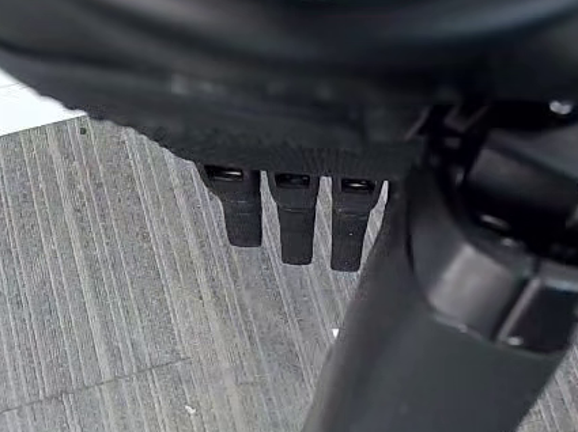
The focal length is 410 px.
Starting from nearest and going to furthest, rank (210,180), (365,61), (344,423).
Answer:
(365,61), (344,423), (210,180)

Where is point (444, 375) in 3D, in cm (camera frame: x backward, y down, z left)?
(-5.3, 2.2, -2.1)

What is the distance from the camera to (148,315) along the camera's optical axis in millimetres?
680

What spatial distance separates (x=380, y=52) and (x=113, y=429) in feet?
2.398

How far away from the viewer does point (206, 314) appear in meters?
0.670

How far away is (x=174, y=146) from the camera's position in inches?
3.09

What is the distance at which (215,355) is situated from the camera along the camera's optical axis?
0.651 metres

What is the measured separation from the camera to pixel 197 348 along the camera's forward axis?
657mm

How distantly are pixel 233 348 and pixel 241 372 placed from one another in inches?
1.58

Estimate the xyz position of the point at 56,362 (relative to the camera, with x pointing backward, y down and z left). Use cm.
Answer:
(-67.4, 22.5, 34.7)

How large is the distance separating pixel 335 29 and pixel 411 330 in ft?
0.122

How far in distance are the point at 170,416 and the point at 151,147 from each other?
1.429 ft

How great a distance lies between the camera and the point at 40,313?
0.699 m

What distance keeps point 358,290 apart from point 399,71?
35 mm

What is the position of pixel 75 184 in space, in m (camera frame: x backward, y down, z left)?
(-0.757, -0.046, 0.339)

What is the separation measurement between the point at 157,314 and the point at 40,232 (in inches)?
9.02

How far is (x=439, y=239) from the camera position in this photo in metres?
0.049

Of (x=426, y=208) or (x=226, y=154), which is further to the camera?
(x=226, y=154)

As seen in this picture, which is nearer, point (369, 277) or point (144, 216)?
point (369, 277)

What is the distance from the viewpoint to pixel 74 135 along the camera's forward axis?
0.783 metres

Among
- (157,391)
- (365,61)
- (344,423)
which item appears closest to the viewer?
(365,61)

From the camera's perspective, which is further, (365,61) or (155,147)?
(155,147)

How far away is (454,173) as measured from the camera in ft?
0.169
